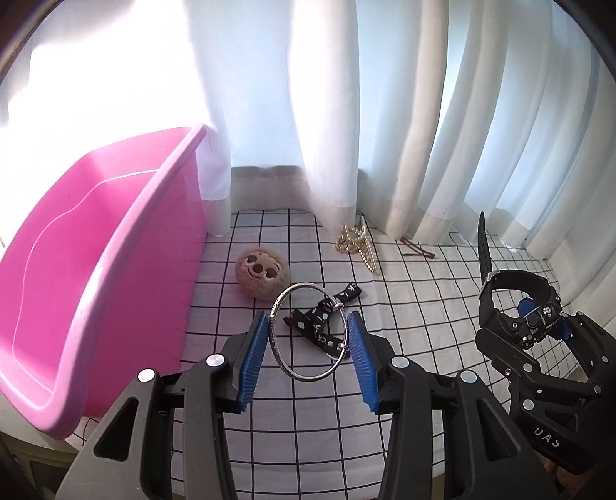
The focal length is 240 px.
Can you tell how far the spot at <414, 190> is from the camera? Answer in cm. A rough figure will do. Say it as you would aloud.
thirty-one centimetres
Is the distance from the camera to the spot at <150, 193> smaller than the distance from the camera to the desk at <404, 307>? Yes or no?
yes
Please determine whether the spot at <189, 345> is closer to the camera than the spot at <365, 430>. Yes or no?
no
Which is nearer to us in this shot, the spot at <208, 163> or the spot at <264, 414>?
the spot at <264, 414>
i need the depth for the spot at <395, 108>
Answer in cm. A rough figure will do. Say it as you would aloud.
twenty-six centimetres
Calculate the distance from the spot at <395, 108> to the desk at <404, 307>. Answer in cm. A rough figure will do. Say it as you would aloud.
twenty-eight centimetres
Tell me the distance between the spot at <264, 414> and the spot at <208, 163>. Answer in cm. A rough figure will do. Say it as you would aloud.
thirty-two centimetres
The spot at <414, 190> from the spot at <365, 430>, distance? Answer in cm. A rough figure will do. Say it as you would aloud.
thirty-two centimetres
